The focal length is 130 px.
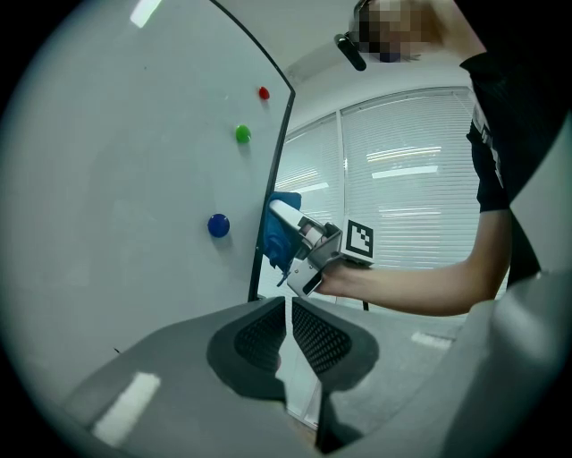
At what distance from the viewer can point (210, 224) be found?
15.2cm

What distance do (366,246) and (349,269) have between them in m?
0.048

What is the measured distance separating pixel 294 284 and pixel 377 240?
1.973 ft

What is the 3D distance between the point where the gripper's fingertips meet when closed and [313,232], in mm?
122

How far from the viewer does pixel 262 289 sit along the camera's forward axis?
1053 mm

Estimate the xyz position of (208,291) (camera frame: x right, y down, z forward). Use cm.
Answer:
(-10.3, 8.1, 15.1)

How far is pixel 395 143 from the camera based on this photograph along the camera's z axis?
601 millimetres

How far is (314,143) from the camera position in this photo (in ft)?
3.373

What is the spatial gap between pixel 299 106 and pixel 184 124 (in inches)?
70.00

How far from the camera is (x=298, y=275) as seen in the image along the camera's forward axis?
199 millimetres

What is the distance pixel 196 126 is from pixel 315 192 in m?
0.859

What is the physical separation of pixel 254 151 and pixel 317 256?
0.203 m

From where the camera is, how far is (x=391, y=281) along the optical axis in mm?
178

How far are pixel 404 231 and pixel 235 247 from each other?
718 mm

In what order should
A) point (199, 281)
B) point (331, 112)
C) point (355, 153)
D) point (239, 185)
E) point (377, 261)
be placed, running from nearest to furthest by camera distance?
point (199, 281)
point (239, 185)
point (377, 261)
point (355, 153)
point (331, 112)

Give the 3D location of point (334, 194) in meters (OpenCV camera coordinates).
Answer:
(0.294, -0.218, 0.815)

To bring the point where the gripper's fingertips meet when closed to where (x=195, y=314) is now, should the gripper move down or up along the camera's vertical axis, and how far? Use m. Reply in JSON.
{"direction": "down", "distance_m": 0.053}

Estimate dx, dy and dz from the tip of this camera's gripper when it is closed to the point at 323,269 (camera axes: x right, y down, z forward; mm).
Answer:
(48, 12, 98)

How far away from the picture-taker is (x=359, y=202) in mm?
704

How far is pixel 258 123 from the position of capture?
214 mm

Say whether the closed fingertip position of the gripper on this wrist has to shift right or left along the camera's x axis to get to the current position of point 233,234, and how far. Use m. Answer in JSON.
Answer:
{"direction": "left", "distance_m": 0.087}

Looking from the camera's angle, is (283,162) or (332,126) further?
(283,162)

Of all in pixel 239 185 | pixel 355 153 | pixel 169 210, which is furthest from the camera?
pixel 355 153

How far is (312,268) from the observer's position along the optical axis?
20.0 cm

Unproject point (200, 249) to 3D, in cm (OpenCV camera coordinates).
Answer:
(-10.5, 2.4, 14.5)

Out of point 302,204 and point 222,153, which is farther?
point 302,204

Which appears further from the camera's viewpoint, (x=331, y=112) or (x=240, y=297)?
(x=331, y=112)
